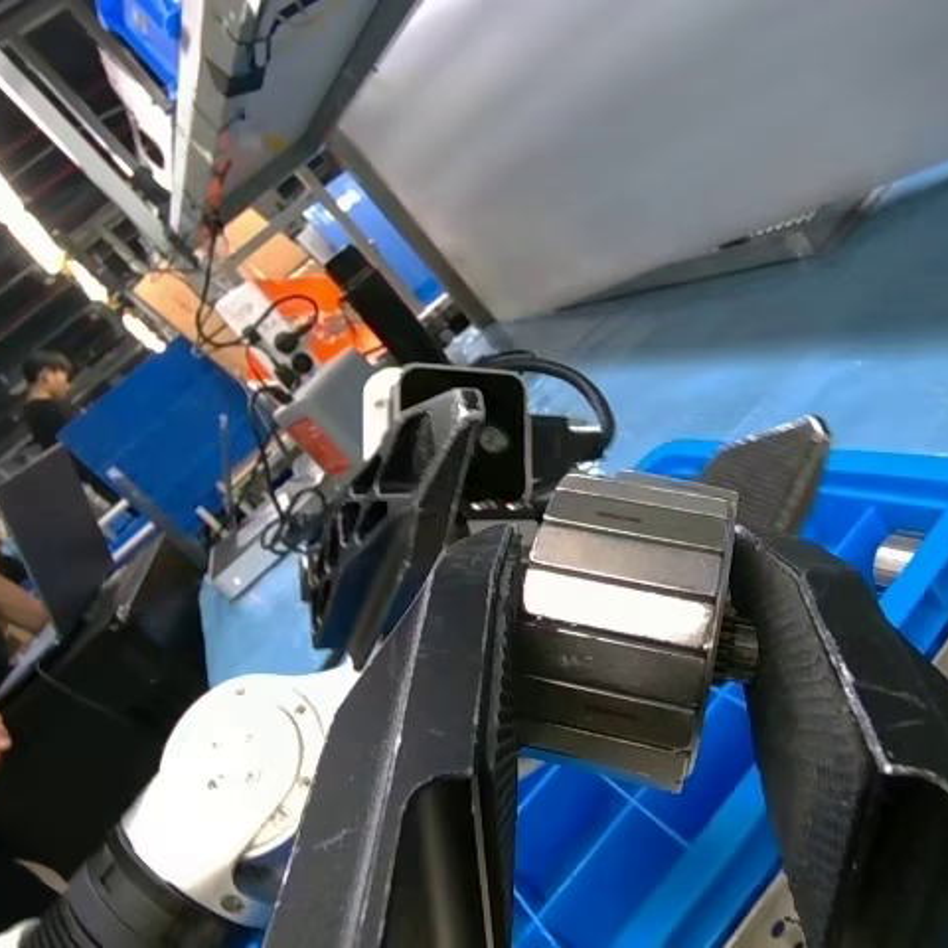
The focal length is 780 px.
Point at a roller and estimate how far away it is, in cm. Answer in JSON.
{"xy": [619, 625], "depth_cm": 8.4}
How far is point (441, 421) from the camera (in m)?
0.124
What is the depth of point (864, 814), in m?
0.062
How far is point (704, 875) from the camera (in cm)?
24.2
